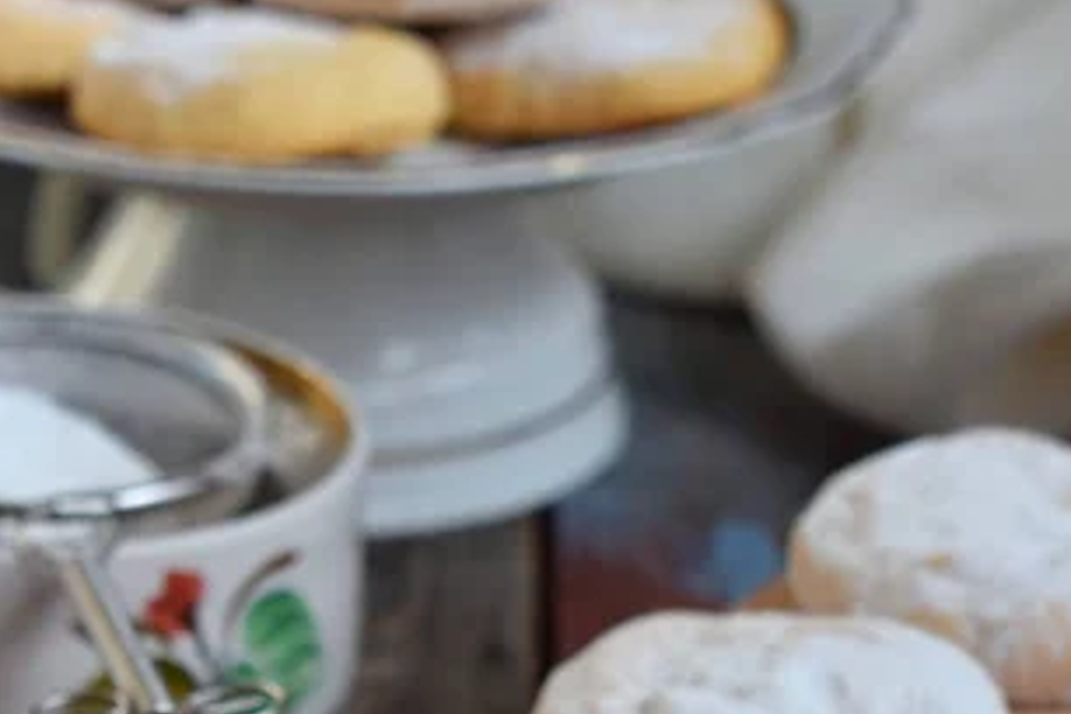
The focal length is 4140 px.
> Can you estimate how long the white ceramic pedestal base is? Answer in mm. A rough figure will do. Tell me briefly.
It comes to about 110 mm.
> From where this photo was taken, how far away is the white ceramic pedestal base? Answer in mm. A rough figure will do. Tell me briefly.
I'd say 736 mm.
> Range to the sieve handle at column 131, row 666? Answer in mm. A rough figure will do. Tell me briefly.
Its depth is about 546 mm.
